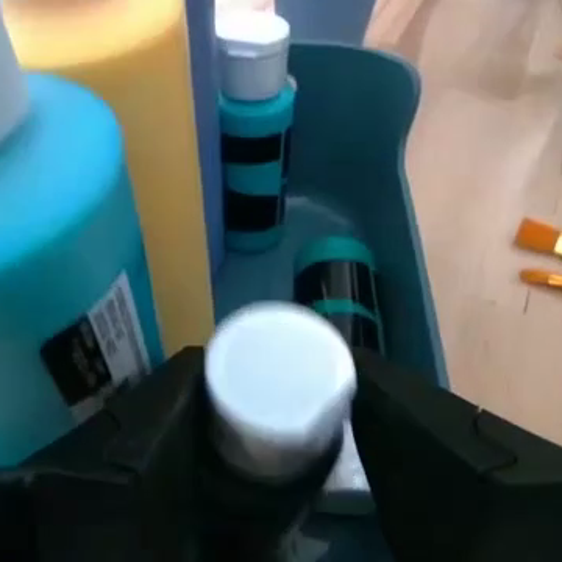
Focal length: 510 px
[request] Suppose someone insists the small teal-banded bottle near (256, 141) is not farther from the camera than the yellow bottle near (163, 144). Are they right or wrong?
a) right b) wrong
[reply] b
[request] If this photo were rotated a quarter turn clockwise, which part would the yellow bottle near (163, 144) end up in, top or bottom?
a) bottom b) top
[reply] b
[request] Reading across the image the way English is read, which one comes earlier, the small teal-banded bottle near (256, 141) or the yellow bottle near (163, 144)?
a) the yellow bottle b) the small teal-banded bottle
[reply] a
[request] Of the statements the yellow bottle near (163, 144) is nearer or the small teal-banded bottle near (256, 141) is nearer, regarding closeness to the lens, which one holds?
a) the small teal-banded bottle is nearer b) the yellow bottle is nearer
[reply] b
